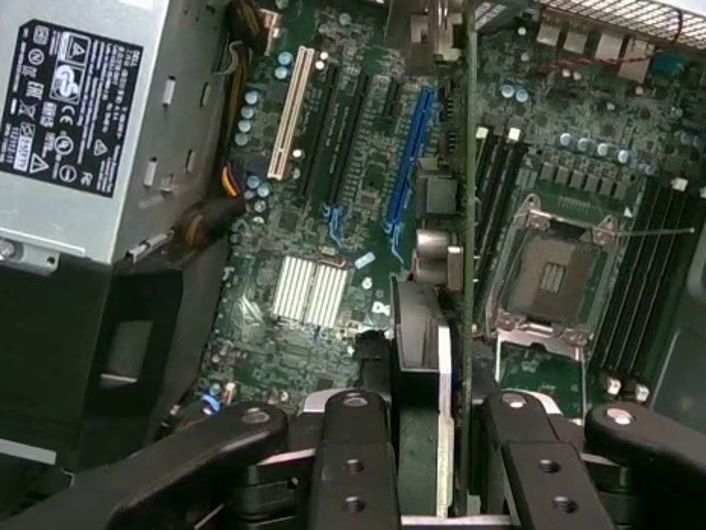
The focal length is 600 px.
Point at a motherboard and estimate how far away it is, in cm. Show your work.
Position in the image: (595, 157)
Endpoints: (226, 189), (690, 250)
Size in pixels = √((690 − 226)² + (250 − 189)²) = 468 px
Actual size ≈ 31.1 cm
Depth = focal length × actual size ÷ size in pixels = 600 × 31.1 ÷ 468 = 39.9 cm
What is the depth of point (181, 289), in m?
0.286
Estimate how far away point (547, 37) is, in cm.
37.6
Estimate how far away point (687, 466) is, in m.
0.089
